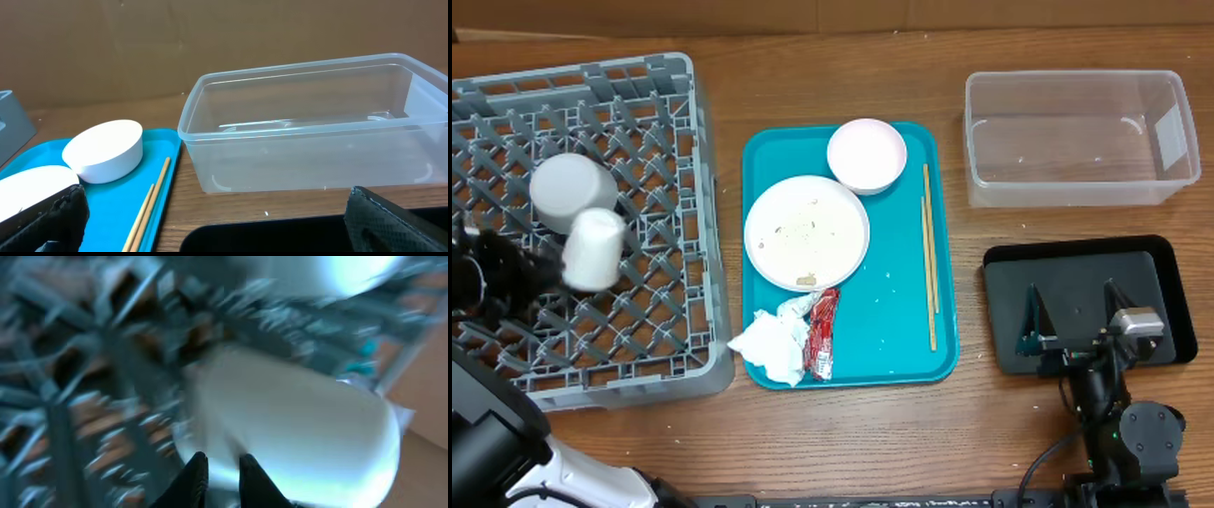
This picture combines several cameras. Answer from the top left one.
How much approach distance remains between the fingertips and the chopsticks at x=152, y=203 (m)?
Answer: 0.182 meters.
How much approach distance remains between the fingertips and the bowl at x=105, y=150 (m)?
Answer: 0.251 meters.
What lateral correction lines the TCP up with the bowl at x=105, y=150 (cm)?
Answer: Left: 16.0 centimeters.
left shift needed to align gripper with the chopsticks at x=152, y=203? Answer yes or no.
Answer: Yes.
